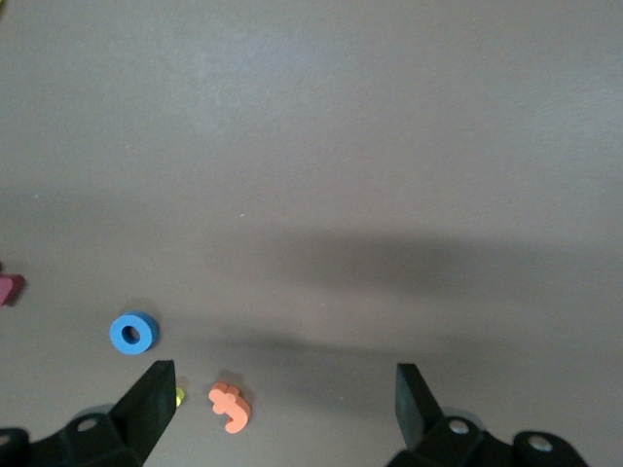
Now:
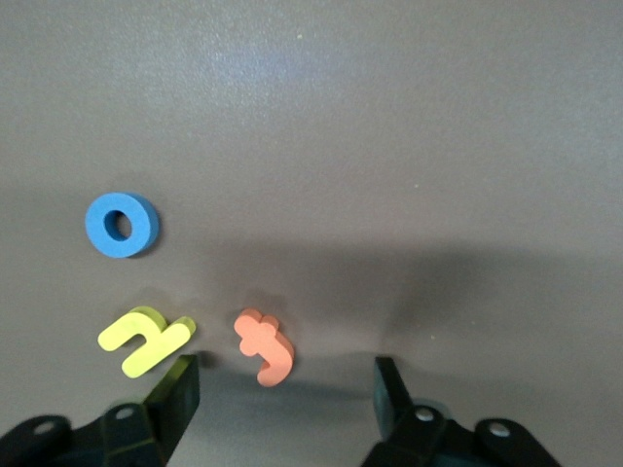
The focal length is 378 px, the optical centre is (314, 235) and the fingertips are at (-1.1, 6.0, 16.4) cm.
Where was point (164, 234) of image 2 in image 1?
[161, 336]
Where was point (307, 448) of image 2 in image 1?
out of view
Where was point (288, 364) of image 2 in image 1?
[245, 418]
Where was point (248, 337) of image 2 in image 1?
[218, 402]
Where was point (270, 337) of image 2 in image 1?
[232, 402]
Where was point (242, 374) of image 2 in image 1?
[216, 425]
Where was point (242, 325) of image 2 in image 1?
[214, 395]
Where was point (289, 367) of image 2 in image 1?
[246, 420]
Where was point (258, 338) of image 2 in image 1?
[224, 403]
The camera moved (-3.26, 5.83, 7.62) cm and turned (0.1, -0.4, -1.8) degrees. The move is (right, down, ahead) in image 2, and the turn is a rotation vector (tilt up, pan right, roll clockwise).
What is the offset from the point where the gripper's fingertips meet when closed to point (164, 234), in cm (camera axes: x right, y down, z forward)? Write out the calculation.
In image 1: (161, 336)
Lens distortion: small
Corrected for the turn = (161, 336) rotated by (-0.1, 0.4, 1.8) degrees = (161, 332)
Shift in y = 332 − 234 = 98 px
Pixels from centre = 332 − 235 = 97 px
Depth = (focal length × move down − pixels from centre × move ahead) / shift = (378 × 5.83 − 97 × 7.62) / 98 = (2203.74 − 739.14) / 98 = 1464.6 / 98 = 14.9 cm
Right of the camera = (x − centre x) × depth / focal length = (164 − 314) × 14.9 / 378 = -5.9 cm
Down from the camera = (y − centre y) × depth / focal length = (234 − 235) × 14.9 / 378 = 0.0 cm
From the fingertips = (right, down, depth) − fingertips = (-5.9, 0.0, 14.9) − (-1.1, 6.0, 16.4) = (-4.8, -6.0, -1.5) cm
Is that point where the fingertips would close? no
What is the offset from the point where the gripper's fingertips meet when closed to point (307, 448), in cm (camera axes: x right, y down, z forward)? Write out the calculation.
In image 1: out of view, so can't triangulate
Depth ≈ 16.1 cm
Right of the camera = (x − centre x) × depth / focal length = (307 − 314) × 16.1 / 378 = -0.3 cm
Down from the camera = (y − centre y) × depth / focal length = (448 − 235) × 16.1 / 378 = 9.1 cm
From the fingertips = (right, down, depth) − fingertips = (-0.3, 9.1, 16.1) − (-1.1, 6.0, 16.4) = (0.8, 3.1, -0.3) cm
Is that point where the fingertips would close? no
